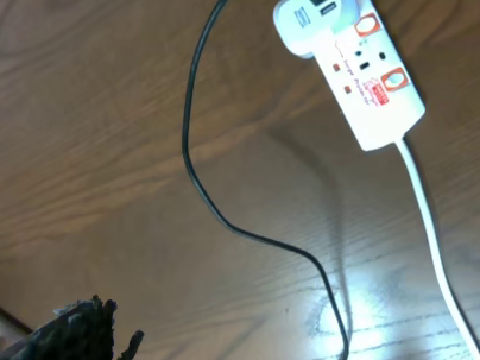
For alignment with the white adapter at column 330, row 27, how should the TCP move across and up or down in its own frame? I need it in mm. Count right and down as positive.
[33, -53]
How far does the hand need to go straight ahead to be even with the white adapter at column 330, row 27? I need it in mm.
269
